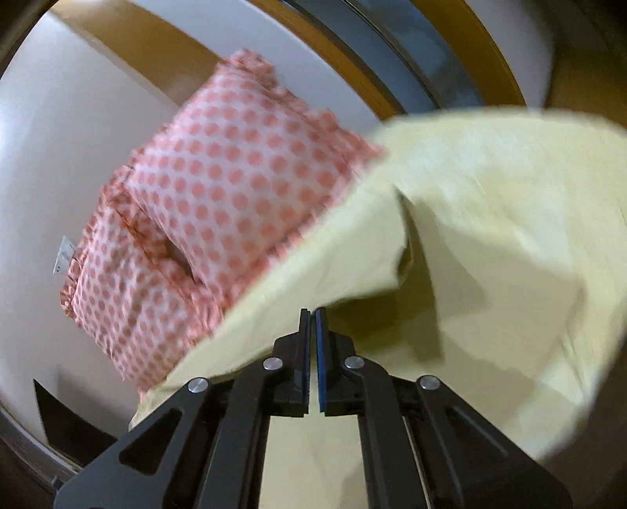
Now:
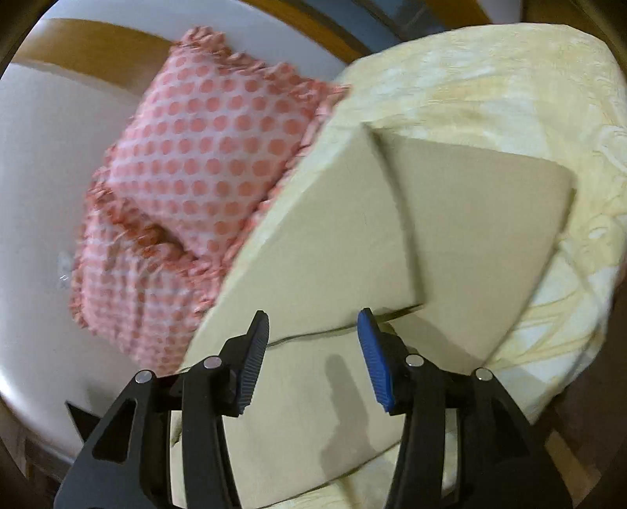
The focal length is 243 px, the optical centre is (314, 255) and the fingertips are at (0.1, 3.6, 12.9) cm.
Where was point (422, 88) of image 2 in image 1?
[460, 170]
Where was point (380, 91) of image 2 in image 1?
[417, 163]
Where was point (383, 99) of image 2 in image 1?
[420, 172]
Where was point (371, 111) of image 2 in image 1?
[406, 182]
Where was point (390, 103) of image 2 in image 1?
[426, 178]
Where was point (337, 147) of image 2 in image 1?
[368, 211]
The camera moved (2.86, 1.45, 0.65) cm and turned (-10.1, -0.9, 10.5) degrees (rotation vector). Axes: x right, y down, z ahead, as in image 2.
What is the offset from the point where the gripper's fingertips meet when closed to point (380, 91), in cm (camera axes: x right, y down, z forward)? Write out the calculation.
Same point in image 1: (417, 163)
Lens distortion: large, but it mostly cancels out here
Without the rotation = (417, 163) rotated by (10.1, 0.9, -10.5) degrees = (407, 89)
Disparity in x = 407 - 380 = 27 px
Pixels from centre = 407 - 314 = 93 px
Depth = (focal length * move right - pixels from centre * move ahead) / disparity = (243 * 2.86 - 93 * 0.65) / 27 = (694.98 - 60.45) / 27 = 634.53 / 27 = 23.5 cm
Right of the camera: about 8.0 cm
Down from the camera: about -19.8 cm
From the fingertips = (right, down, depth) - fingertips = (8.0, -19.8, 23.5) - (0.1, 3.6, 12.9) = (7.9, -23.4, 10.6) cm
Would closing now pinch that exact spot? no
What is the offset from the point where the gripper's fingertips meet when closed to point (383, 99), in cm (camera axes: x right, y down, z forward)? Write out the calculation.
Same point in image 1: (420, 172)
Lens distortion: too large to triangulate
Depth: about 22.1 cm
Right of the camera: about 7.8 cm
Down from the camera: about -17.5 cm
From the fingertips = (right, down, depth) - fingertips = (7.8, -17.5, 22.1) - (0.1, 3.6, 12.9) = (7.7, -21.1, 9.2) cm
Would closing now pinch that exact spot? no
